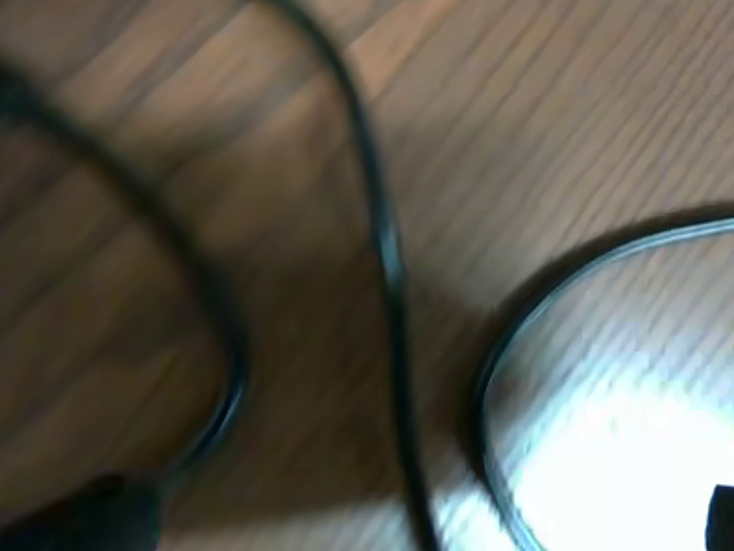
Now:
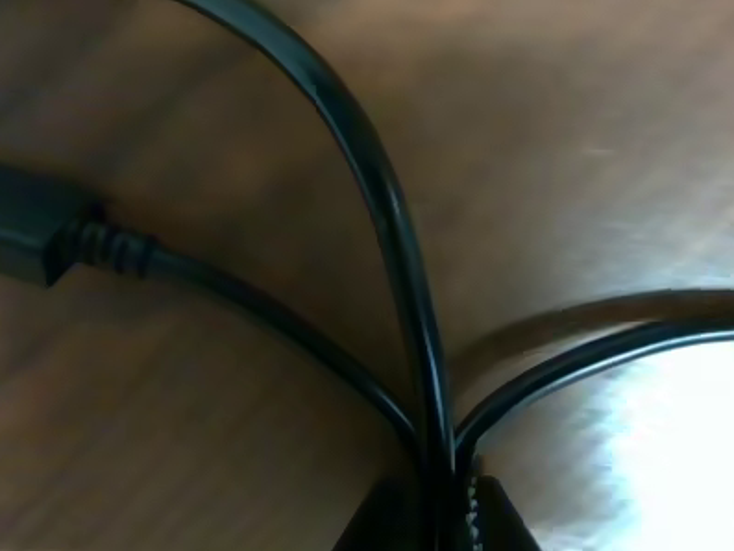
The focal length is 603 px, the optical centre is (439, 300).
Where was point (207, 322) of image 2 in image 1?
[195, 357]
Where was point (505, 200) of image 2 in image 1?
[407, 236]
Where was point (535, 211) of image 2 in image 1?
[429, 241]
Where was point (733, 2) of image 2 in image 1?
[530, 94]
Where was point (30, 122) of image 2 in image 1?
[38, 222]
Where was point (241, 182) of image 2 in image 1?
[213, 246]
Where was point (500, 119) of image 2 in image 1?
[395, 181]
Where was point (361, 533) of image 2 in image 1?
on the gripper
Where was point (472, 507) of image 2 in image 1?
on the gripper
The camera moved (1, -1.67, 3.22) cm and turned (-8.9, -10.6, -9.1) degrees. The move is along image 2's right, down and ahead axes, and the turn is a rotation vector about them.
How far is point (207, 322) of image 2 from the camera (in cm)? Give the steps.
In image 1: (195, 357)
Lens distortion: small
Corrected for the turn = (195, 357) rotated by (8.9, 10.6, 9.1) degrees = (318, 234)
Parallax in x = 318 - 207 = 111 px
Pixels from centre = 318 - 439 = -121 px
Depth = (focal length · move right - pixels from centre · move ahead) / parallax = (603 · 1 - (-121) · 3.22) / 111 = (603 - (-389.62)) / 111 = 992.62 / 111 = 8.9 cm
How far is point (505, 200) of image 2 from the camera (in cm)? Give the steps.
In image 1: (407, 236)
Lens distortion: small
Corrected for the turn = (407, 236) rotated by (8.9, 10.6, 9.1) degrees = (538, 143)
Parallax in y = 143 - 200 = -57 px
Pixels from centre = 143 - 300 = -157 px
Depth = (focal length · move down - pixels from centre · move ahead) / parallax = (603 · (-1.67) - (-157) · 3.22) / (-57) = (-1007.01 - (-505.54)) / (-57) = -501.47 / (-57) = 8.8 cm
